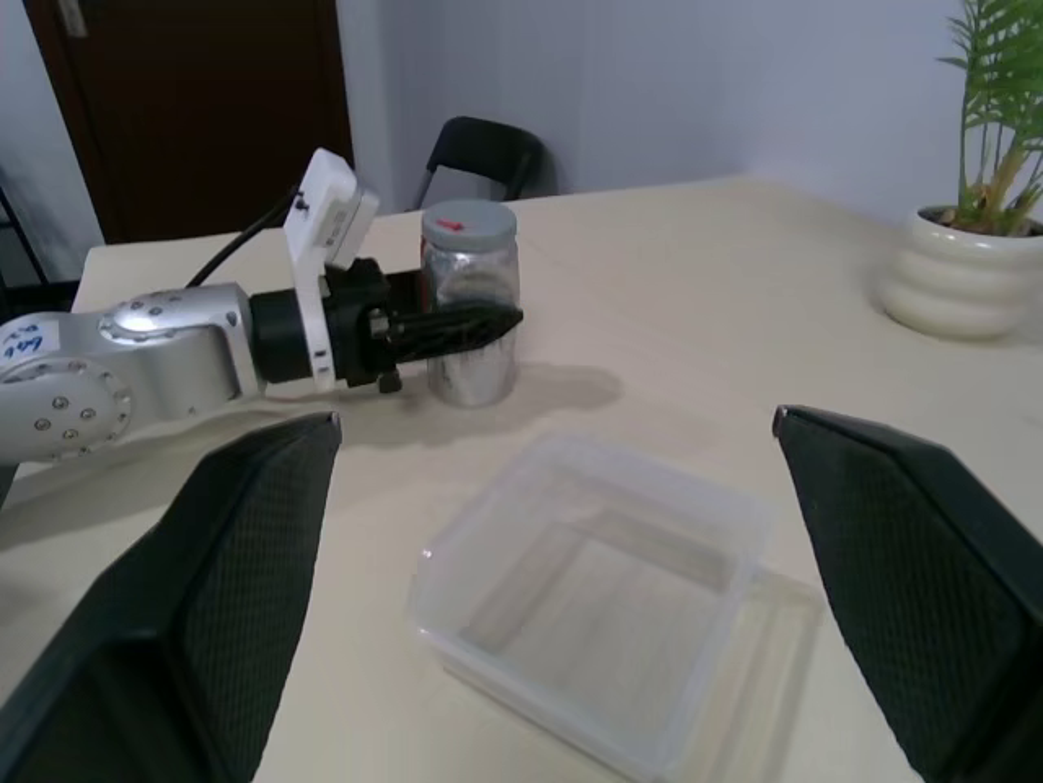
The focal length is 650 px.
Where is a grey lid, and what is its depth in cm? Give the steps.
Position in the image: (473, 227)
Opposite edges: (422, 225), (515, 225)
Apparent span = 515 − 422 = 93 px
Real span ≈ 5.0 cm
Depth = focal length × real span ÷ apparent span = 650 × 5.0 ÷ 93 = 34.9 cm
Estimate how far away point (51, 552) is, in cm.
30.2
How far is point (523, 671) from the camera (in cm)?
24.7
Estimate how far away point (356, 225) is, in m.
0.307
